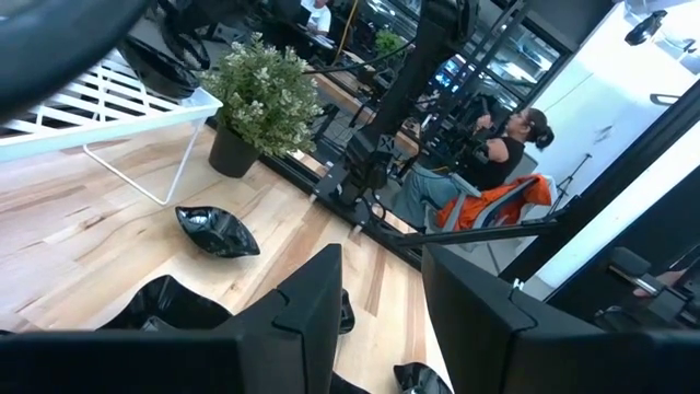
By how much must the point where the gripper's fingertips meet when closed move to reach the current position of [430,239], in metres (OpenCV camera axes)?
(0.145, 0.057, 0.594)

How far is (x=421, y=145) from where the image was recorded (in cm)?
205.2

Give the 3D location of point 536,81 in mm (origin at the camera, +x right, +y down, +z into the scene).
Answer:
(2090, -1351, 3992)

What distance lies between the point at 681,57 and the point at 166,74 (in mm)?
4733

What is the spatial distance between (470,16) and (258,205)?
0.442 meters

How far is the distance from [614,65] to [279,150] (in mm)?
4422

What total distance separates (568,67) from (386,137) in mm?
4118

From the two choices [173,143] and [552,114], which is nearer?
[173,143]

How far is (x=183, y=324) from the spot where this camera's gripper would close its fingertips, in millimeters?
287

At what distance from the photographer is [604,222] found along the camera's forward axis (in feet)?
10.314

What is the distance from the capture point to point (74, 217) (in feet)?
1.189

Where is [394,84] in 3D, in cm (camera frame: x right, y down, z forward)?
(7.3, -20.2, 61.9)

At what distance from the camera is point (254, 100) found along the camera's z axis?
0.512 m

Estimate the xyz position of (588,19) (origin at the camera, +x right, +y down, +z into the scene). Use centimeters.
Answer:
(255.5, -195.8, 378.1)

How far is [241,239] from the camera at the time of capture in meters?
0.439

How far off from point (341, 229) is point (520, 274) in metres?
0.359

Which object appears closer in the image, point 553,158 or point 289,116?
point 289,116

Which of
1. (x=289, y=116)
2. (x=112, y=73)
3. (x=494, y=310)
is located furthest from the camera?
(x=289, y=116)

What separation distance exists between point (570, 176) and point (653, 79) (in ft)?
3.911

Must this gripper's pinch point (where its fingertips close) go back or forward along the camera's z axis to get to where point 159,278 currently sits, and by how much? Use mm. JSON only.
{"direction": "forward", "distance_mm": 211}

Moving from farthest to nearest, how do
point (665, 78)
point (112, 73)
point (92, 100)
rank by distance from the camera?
point (665, 78) > point (112, 73) > point (92, 100)

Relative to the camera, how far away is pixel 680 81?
3437 millimetres

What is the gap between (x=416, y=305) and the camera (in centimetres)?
61.6

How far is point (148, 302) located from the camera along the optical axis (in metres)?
0.307

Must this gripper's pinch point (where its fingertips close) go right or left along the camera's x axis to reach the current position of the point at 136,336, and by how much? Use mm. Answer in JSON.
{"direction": "left", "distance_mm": 32}

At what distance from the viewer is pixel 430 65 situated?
57.7 centimetres

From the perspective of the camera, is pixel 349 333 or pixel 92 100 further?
pixel 349 333
